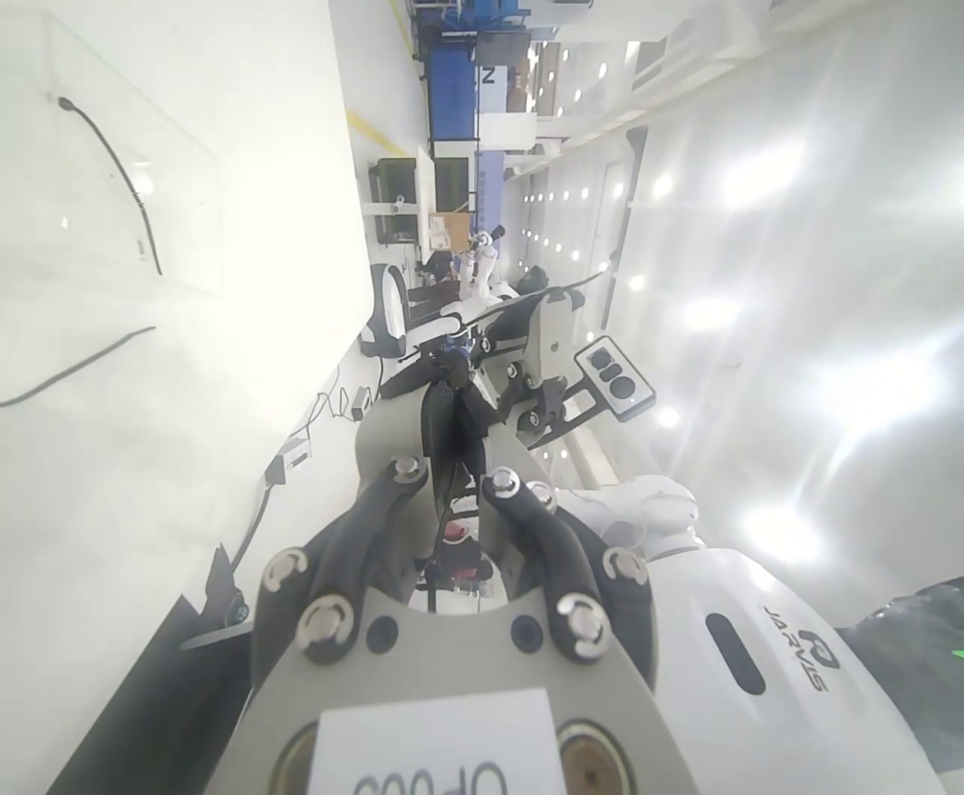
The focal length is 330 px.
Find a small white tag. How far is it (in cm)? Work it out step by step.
Pixel: (493, 744)
Edges: (316, 741), (556, 741)
Apparent span = 556 - 316 = 240 px
Physical span ~ 3.4 cm
Depth = focal length * physical span / apparent span = 330 * 3.4 / 240 = 4.7 cm
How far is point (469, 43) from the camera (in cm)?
430.5
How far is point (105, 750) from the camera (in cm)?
43.5
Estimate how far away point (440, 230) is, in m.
2.09
